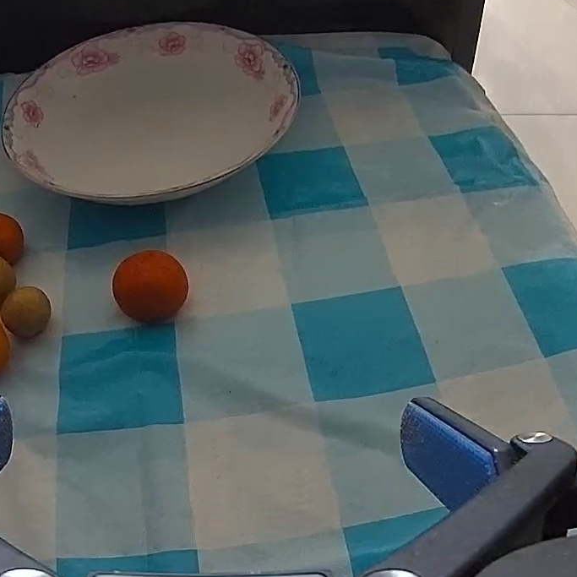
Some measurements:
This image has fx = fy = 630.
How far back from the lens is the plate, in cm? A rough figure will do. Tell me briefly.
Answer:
About 41 cm from the camera.
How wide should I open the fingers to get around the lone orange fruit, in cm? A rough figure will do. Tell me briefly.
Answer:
Close to 4 cm.
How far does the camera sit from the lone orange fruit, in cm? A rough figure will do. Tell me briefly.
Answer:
Looks like 29 cm.
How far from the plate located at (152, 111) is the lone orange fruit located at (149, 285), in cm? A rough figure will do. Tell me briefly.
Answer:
Close to 16 cm.
